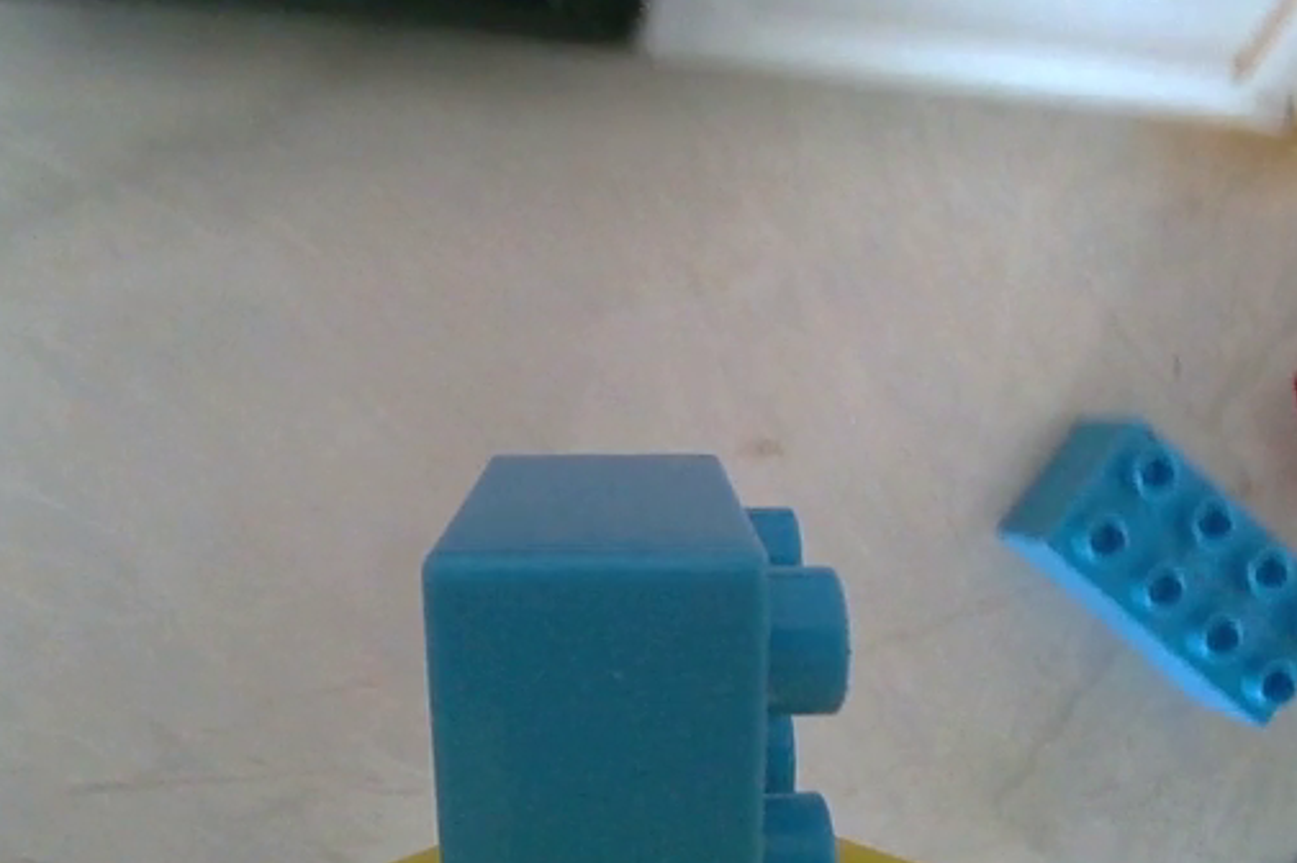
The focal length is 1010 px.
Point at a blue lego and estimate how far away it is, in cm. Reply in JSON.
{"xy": [1126, 525], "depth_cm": 19.0}
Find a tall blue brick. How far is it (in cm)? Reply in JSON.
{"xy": [607, 627], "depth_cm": 5.7}
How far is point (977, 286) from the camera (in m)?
0.207
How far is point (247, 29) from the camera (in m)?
0.186
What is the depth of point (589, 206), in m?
0.196
